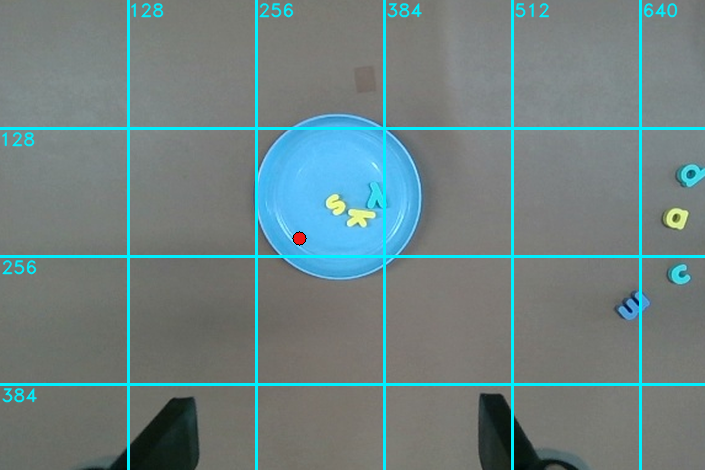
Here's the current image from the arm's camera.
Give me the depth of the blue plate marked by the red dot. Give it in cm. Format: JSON {"value_cm": 59.2}
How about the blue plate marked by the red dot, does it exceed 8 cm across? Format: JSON {"value": true}
